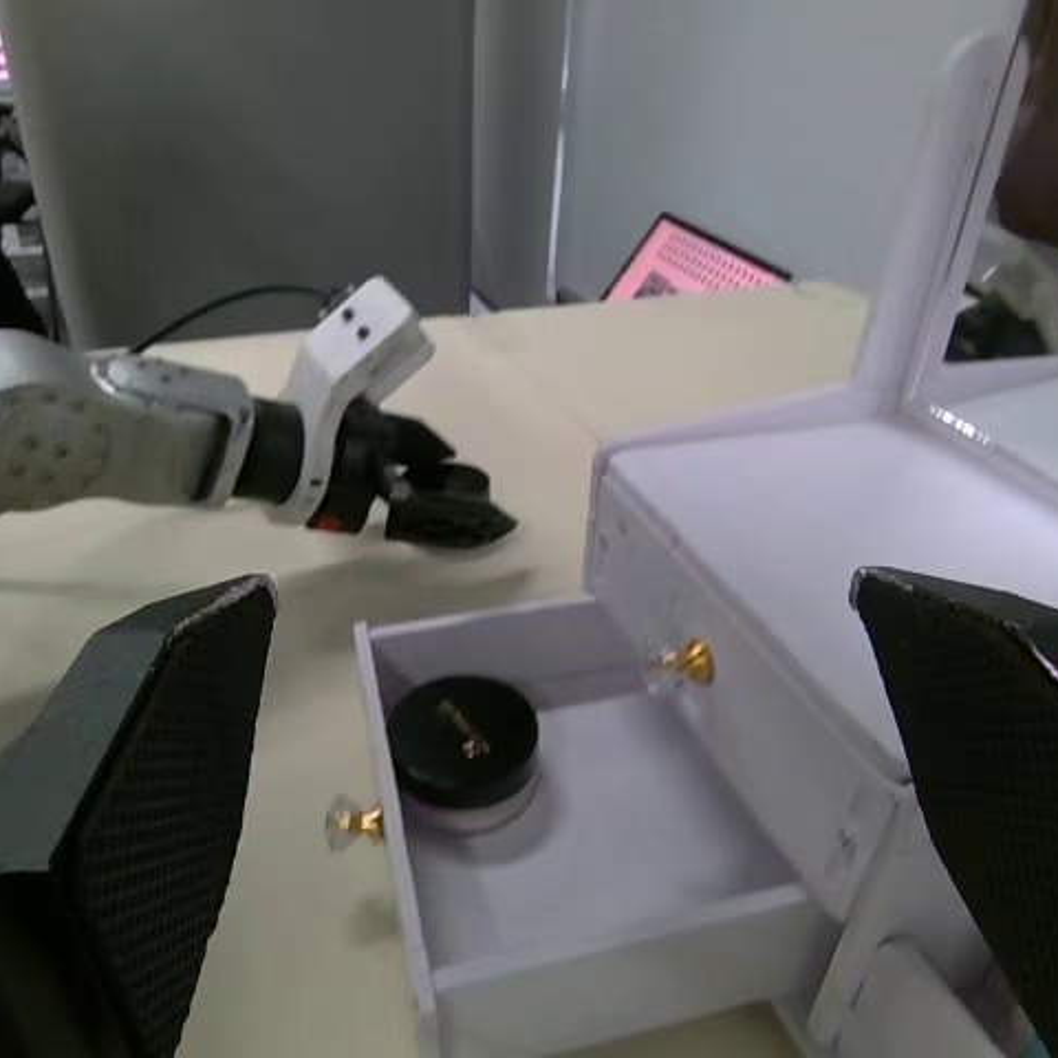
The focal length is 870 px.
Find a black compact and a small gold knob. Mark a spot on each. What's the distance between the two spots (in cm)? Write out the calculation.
Black compact: pixel (461, 737), depth ≈ 29.4 cm
Small gold knob: pixel (693, 662), depth ≈ 25.4 cm
Gap across the image ≈ 7.6 cm
Depth gap = 29.4 - 25.4 = 4.0 cm
Total distance = √(gap across the image² + depth gap²) = √(7.6² + 4.0²) = 8.6 cm
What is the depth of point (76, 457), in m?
0.321
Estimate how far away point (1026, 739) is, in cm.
7.2
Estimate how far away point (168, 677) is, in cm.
7.1
